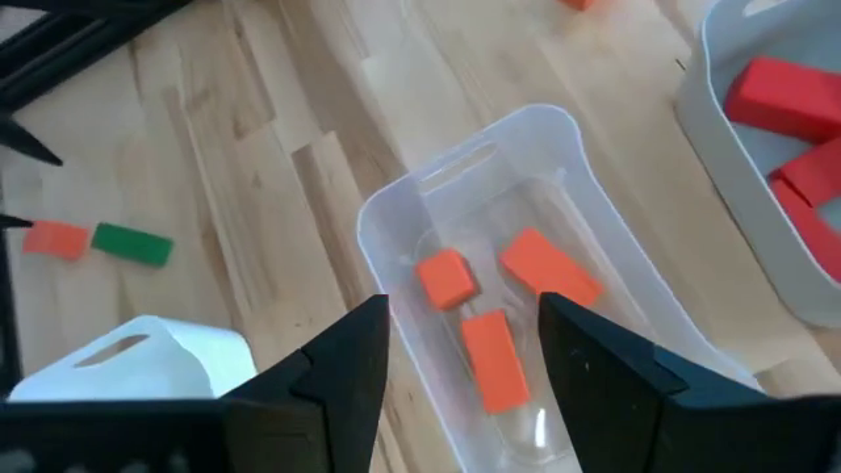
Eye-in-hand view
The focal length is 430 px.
The hand is nearer to either the orange-red block seen at (x=57, y=238) or the green block seen at (x=136, y=245), and that one is the green block.
To grasp the orange block seen at (x=549, y=273), the jaws have to slide right.
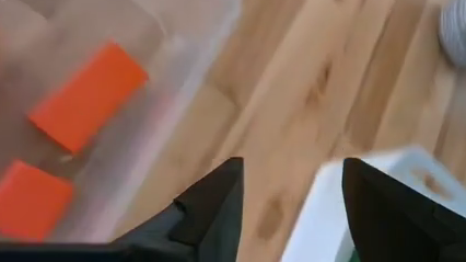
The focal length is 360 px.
To grasp the orange-red block seen at (x=71, y=115), the jaws have to slide left.
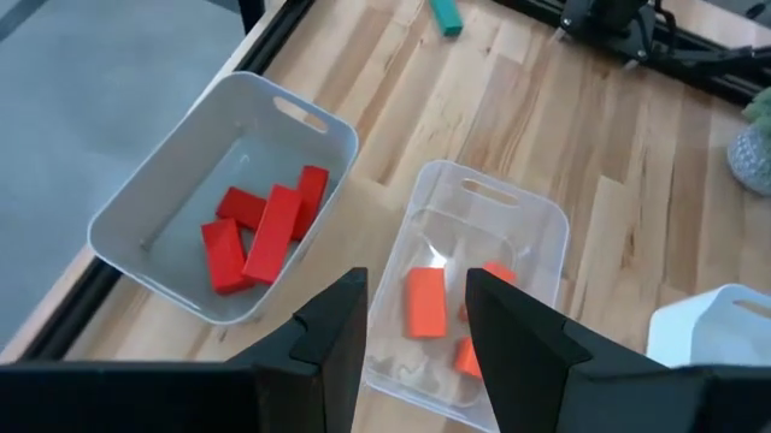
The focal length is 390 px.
To grasp the white bin seen at (x=239, y=144), the jaws have to slide left.
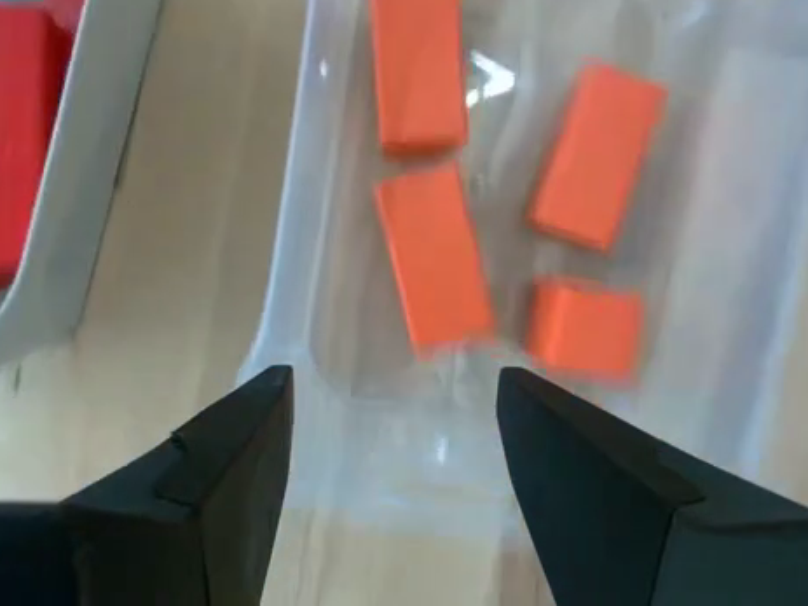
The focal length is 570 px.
To grasp the orange-red block seen at (x=430, y=114), the jaws have to slide right.
